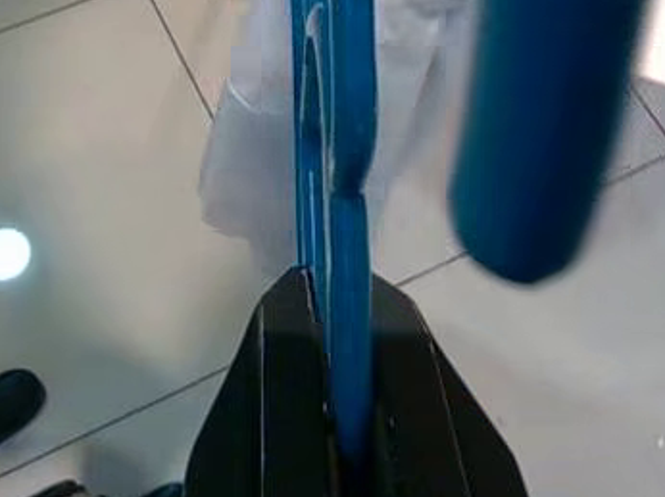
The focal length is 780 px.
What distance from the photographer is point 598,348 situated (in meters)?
0.875

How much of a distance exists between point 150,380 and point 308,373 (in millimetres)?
773

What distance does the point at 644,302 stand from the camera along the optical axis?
0.894 m

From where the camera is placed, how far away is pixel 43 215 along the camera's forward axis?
2.797ft

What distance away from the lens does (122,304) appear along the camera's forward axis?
0.836 metres

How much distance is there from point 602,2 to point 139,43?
0.940 meters

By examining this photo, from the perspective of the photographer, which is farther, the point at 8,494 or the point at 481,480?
the point at 8,494

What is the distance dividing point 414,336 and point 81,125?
882 mm

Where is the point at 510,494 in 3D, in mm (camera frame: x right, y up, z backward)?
(16, -22, -72)

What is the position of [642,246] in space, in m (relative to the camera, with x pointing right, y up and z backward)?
(0.349, 0.004, -0.911)

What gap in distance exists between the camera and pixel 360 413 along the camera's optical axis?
0.074 m

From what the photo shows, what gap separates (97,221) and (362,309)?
2.724ft

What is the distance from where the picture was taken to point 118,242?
856 mm

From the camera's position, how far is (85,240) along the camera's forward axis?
0.851m

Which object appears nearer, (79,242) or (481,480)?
(481,480)

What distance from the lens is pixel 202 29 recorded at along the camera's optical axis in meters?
0.962

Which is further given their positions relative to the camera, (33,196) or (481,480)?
(33,196)

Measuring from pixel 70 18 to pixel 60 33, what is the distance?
1.04 inches

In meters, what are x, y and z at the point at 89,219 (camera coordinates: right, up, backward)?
(-0.275, 0.033, -0.860)

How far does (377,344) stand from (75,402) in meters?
0.782

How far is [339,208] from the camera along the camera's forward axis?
7.4cm
